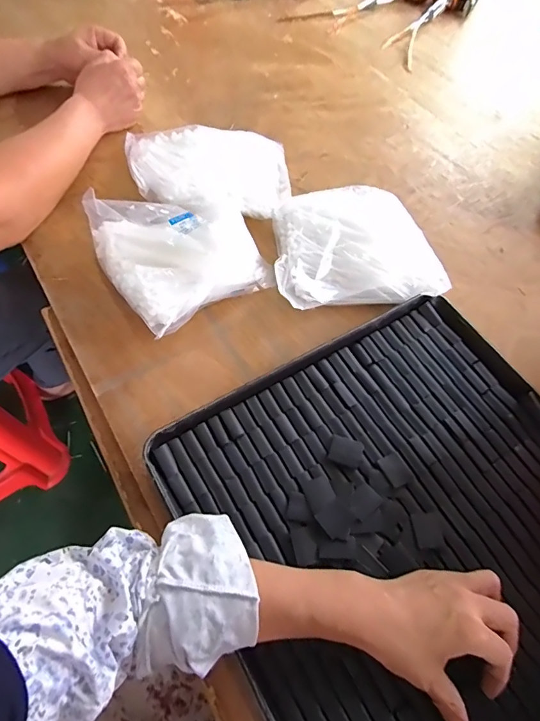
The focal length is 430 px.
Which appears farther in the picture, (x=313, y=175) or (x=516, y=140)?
(x=516, y=140)

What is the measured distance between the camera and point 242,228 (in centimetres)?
54.7

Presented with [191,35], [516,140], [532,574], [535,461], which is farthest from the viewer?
[191,35]

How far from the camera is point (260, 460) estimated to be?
0.420 meters

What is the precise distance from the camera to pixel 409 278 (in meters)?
0.519

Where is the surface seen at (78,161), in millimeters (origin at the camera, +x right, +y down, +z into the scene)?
(-276, -286, 612)

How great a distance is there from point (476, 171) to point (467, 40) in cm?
46.5

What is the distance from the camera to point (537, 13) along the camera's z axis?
1.098 metres

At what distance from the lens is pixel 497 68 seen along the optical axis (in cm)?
88.4

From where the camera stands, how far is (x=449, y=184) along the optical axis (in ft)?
2.193

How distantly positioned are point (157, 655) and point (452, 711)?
219 mm

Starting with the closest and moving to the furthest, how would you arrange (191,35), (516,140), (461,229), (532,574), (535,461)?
1. (532,574)
2. (535,461)
3. (461,229)
4. (516,140)
5. (191,35)

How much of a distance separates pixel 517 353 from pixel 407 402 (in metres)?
0.172

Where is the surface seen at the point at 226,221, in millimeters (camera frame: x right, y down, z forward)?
(-54, -171, 525)

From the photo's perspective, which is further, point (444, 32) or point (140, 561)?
point (444, 32)

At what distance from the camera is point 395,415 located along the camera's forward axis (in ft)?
1.472

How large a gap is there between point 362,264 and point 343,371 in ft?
0.487

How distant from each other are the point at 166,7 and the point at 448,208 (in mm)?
778

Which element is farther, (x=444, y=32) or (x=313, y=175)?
(x=444, y=32)

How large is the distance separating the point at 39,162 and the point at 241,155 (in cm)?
27.2

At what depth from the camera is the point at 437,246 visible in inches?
23.64

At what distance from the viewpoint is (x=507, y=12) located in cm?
106.3

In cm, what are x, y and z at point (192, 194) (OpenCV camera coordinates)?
(-10.5, -22.2, 57.2)
